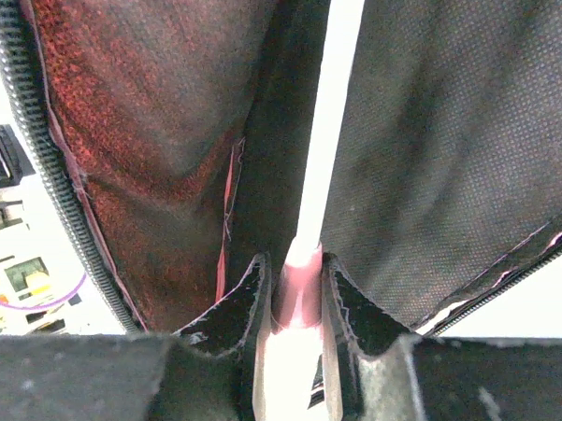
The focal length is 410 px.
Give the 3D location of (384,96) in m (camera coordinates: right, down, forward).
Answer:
(0.040, -0.044, 0.155)

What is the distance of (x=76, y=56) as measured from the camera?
0.104 m

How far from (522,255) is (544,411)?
126 mm

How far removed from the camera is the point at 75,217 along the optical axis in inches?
4.57

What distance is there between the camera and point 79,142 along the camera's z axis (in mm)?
113

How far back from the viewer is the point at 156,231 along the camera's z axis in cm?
15.1

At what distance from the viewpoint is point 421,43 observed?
0.139 meters

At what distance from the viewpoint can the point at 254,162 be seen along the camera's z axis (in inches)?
7.97

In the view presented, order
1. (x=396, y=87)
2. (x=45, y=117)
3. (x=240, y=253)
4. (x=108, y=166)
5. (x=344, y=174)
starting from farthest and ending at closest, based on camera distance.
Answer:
(x=240, y=253)
(x=344, y=174)
(x=396, y=87)
(x=108, y=166)
(x=45, y=117)

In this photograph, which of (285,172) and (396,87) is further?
(285,172)

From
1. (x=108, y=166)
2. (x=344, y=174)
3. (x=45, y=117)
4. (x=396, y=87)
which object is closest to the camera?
(x=45, y=117)

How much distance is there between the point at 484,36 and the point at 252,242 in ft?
0.443

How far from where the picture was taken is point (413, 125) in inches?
5.99

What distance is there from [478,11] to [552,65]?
0.092 feet

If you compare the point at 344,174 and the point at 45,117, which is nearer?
the point at 45,117

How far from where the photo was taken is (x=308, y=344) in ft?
0.416

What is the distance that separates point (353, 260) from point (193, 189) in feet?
0.273

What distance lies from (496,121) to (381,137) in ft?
0.144

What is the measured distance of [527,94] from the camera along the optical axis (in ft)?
0.402

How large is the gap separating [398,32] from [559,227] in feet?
0.281

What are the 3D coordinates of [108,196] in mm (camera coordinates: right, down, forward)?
(-53, -4, 127)

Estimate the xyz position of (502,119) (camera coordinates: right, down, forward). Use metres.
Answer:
(0.074, -0.030, 0.130)

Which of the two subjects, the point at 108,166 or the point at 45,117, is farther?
the point at 108,166
